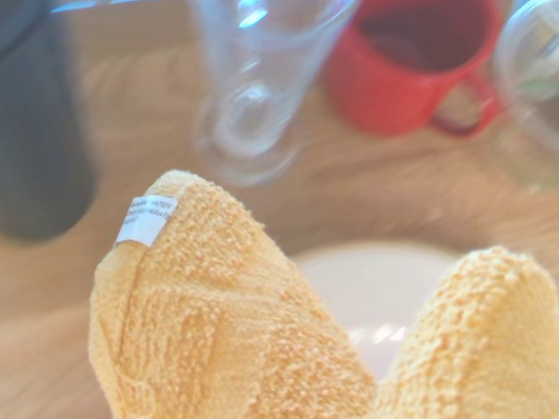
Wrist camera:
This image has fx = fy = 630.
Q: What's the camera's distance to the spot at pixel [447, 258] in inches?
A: 15.2 inches
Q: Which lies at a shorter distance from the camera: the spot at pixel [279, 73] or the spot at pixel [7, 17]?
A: the spot at pixel [7, 17]
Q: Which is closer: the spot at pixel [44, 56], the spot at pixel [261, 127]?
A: the spot at pixel [44, 56]
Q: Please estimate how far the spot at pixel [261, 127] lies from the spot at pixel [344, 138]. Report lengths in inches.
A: 2.7 inches
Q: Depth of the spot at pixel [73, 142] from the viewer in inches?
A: 11.9 inches
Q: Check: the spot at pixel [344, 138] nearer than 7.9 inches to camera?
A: no
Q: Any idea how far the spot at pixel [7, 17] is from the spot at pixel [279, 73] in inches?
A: 5.6 inches
